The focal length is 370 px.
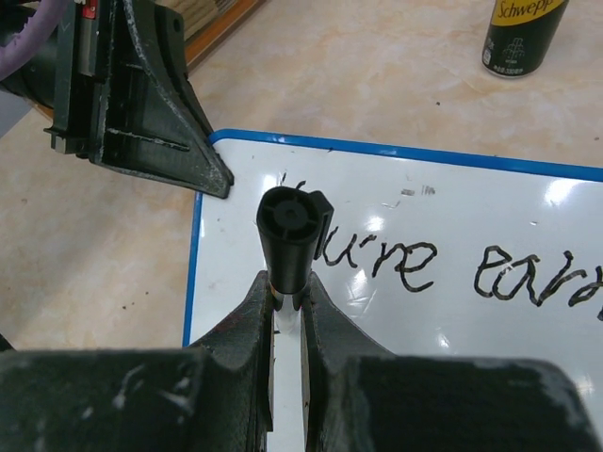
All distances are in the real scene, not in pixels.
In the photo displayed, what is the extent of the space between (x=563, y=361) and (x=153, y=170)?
24.0cm

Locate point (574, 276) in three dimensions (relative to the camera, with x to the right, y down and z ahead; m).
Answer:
(0.120, 0.021, 0.160)

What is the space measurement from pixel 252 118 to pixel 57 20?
0.300 m

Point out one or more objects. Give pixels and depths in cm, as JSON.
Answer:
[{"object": "black cap", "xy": [292, 226], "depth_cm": 7.1}]

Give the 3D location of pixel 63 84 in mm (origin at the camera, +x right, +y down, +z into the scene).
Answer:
(-132, -81, 203)

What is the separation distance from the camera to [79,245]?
0.396 meters

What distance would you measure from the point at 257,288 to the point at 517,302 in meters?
0.124

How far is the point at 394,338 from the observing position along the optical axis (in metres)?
0.194

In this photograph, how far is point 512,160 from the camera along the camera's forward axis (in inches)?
6.55

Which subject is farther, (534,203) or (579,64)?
(579,64)

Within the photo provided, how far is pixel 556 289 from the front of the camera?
0.163m

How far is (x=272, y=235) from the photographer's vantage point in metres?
0.071

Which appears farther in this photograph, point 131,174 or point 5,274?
point 5,274

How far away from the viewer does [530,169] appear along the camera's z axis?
163 millimetres

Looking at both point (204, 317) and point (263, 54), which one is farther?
point (263, 54)

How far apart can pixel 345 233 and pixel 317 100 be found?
10.28 inches

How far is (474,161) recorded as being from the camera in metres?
0.172

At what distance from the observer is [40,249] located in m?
0.406
